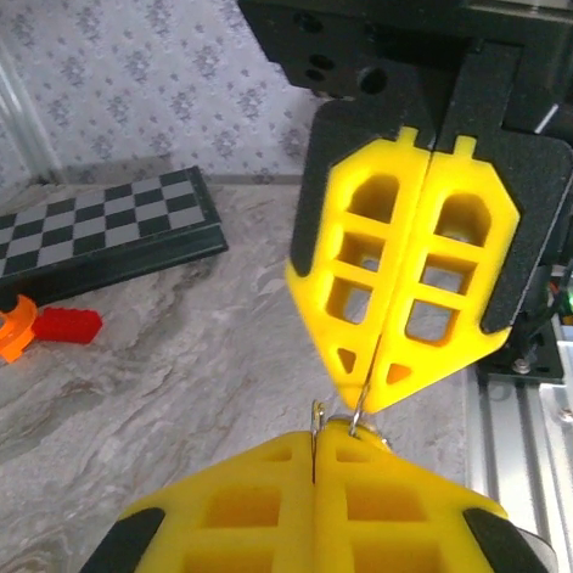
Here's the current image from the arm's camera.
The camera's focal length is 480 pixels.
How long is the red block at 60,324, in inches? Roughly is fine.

Roughly 3 inches.

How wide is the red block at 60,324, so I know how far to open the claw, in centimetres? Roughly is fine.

Just about 3 centimetres.

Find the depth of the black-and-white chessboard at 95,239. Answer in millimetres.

I'd say 581 millimetres.

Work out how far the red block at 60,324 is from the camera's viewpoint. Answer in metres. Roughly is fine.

0.50 metres or so.

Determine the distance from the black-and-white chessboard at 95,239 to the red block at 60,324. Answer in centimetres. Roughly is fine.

Estimated: 13 centimetres.

